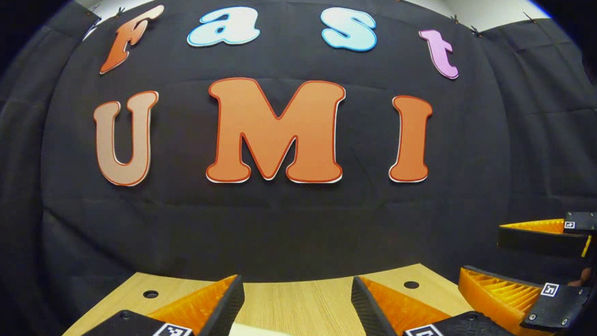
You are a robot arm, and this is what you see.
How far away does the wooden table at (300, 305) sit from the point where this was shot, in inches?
The distance between the lens and the wooden table at (300, 305) is 20.6 in.
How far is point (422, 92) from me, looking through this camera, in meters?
The distance from the camera to point (422, 92) is 0.659 m.
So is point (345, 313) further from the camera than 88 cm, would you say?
no
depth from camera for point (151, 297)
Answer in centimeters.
Point (151, 297) has a depth from the camera of 45.9 cm.
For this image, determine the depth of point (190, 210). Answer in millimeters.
In camera coordinates, point (190, 210) has a depth of 579 mm.
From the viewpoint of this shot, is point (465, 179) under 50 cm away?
no
